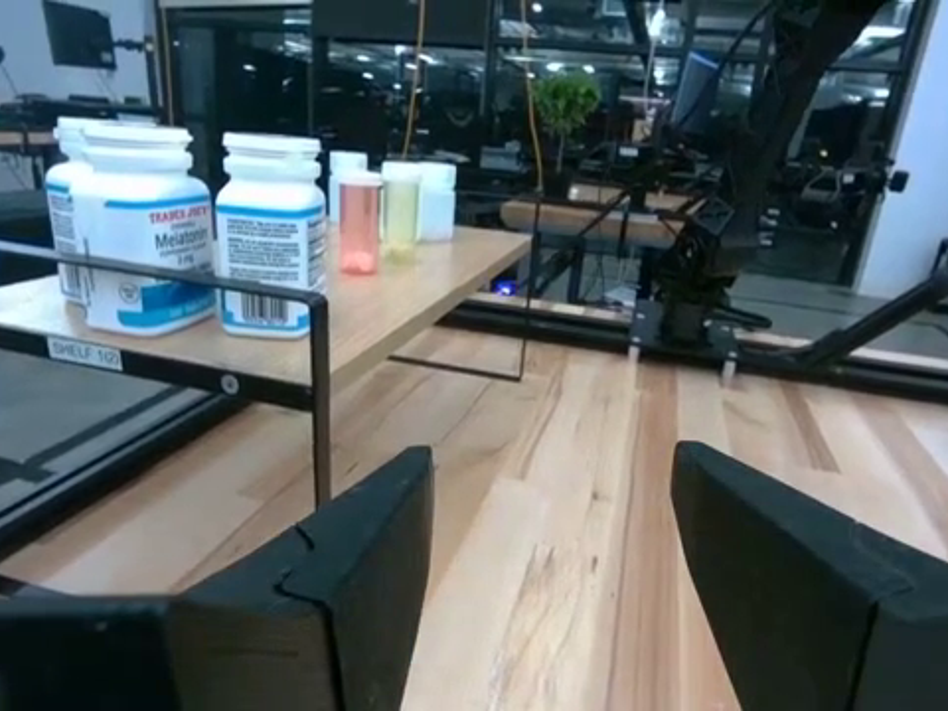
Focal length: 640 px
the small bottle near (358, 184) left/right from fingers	Left by 9.2 cm
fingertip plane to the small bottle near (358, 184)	30.0 cm
